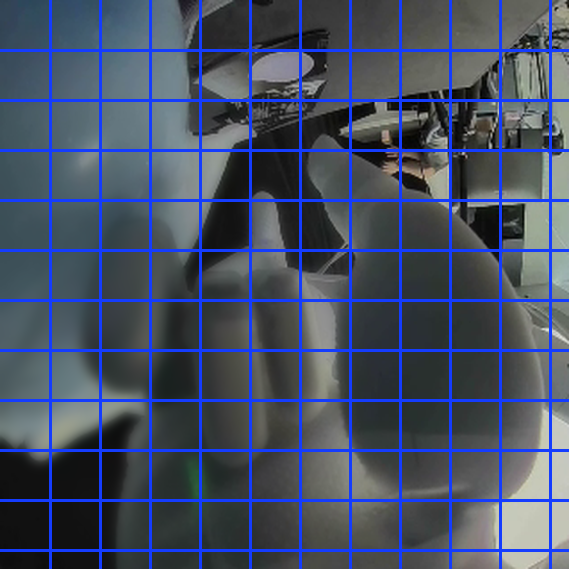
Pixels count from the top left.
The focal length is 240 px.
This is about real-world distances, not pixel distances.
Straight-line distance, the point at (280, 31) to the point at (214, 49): 66 millimetres.
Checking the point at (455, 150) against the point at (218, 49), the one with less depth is the point at (218, 49).
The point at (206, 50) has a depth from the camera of 181 millimetres.
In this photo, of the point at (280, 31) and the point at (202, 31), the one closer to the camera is the point at (202, 31).
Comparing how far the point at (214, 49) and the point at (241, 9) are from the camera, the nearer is the point at (241, 9).
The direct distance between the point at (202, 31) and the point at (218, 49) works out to 34 millimetres.
